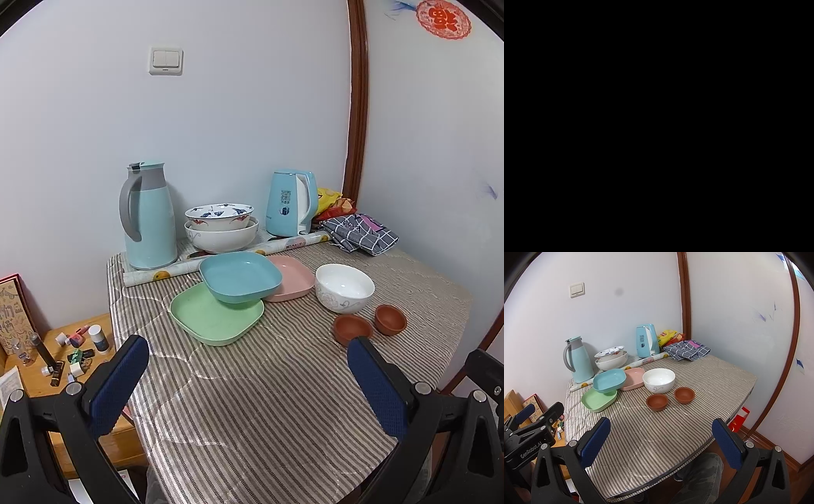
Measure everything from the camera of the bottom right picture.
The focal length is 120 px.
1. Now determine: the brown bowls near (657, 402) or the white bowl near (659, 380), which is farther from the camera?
the white bowl
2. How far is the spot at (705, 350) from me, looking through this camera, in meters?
0.736m
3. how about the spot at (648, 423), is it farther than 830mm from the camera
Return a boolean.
false
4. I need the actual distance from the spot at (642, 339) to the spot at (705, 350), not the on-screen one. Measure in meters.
0.410m
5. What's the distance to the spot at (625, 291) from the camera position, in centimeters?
55.9cm
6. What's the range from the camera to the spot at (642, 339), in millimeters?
670mm
